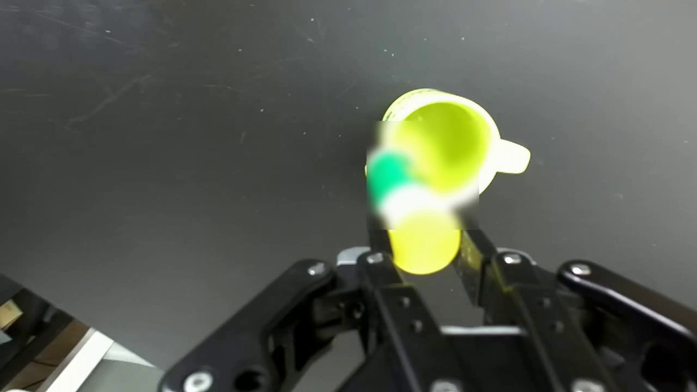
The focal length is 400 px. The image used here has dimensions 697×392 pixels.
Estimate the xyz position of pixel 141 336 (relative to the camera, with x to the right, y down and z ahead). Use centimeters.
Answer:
(-25.2, 16.7, 48.2)

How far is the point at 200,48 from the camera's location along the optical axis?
368 millimetres

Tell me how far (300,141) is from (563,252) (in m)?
0.30

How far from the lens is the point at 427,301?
453mm

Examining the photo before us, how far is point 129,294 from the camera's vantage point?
462 millimetres

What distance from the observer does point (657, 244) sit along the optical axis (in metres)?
0.42

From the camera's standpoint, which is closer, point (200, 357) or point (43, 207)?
point (200, 357)

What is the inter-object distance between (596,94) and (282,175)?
0.31 meters

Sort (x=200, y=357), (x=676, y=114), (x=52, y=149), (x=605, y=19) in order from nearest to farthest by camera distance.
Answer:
(x=200, y=357) < (x=605, y=19) < (x=676, y=114) < (x=52, y=149)

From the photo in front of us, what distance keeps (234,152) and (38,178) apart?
21.0 centimetres

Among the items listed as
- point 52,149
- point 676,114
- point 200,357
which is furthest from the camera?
point 52,149

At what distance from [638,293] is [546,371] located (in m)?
0.05

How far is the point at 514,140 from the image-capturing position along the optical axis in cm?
38.8

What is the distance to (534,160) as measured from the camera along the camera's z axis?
15.53 inches

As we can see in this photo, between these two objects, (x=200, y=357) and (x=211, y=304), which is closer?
(x=200, y=357)

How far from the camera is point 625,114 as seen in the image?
0.38m

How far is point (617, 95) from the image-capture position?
0.37 m

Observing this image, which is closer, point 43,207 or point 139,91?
point 139,91

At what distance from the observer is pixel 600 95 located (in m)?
0.37

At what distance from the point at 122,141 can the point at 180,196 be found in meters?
0.08

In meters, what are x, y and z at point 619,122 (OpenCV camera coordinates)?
(0.255, -0.072, 0.379)

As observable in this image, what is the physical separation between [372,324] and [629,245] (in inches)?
16.86

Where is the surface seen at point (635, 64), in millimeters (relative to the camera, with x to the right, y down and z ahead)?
(257, -121, 361)
